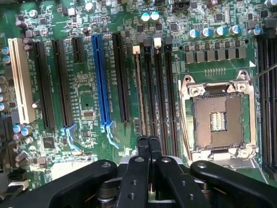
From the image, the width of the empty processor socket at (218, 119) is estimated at 4.8 cm.
